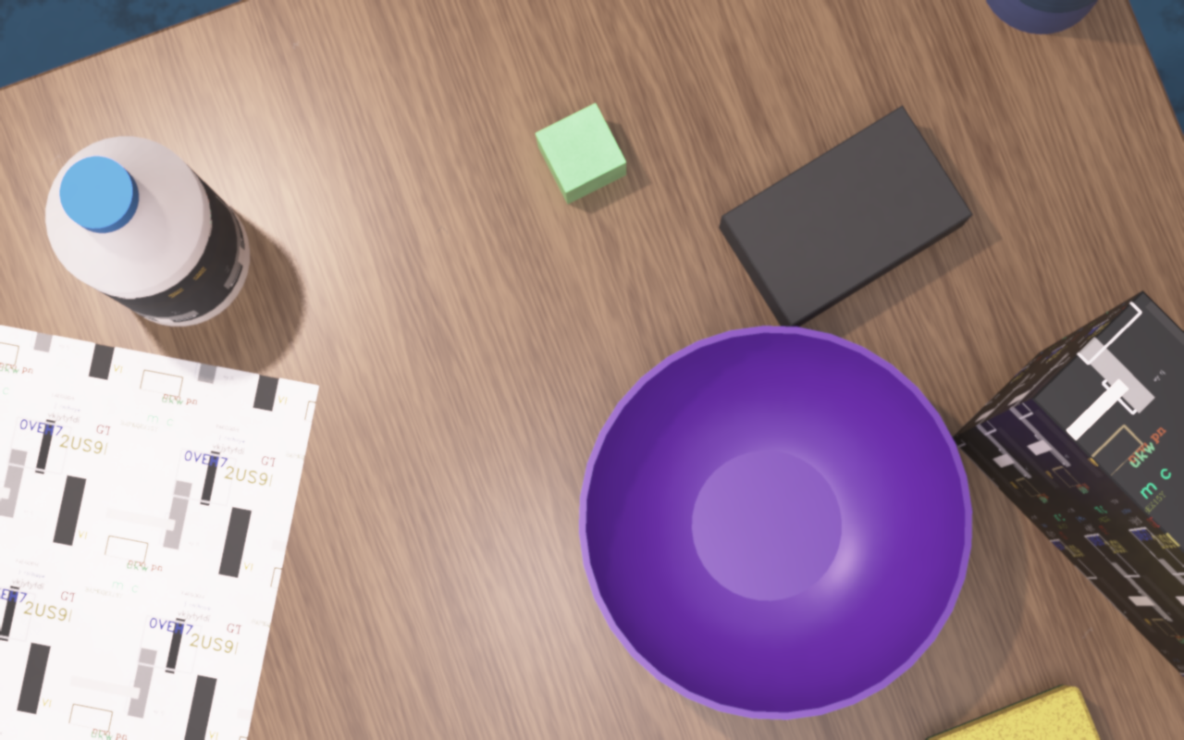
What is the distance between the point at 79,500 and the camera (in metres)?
1.07

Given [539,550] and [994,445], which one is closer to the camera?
[994,445]

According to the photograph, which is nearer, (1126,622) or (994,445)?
(994,445)

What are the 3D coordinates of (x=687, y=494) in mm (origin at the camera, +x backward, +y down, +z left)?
(-1057, 59, -46)

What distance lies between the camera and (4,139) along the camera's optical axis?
1.08m

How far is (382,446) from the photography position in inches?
42.00

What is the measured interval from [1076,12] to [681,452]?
0.916ft

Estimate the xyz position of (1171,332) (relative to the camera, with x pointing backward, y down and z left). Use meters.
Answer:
(-0.850, -0.014, -0.222)

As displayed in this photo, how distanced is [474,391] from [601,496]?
0.299ft

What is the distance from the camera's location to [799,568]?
1.05m

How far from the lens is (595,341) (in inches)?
42.14

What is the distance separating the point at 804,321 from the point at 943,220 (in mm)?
80

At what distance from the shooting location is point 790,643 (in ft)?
3.42

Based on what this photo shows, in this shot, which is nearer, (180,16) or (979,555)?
(979,555)

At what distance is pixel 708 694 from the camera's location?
99.8 centimetres

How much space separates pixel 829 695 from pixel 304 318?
308 mm

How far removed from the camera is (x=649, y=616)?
102.9cm
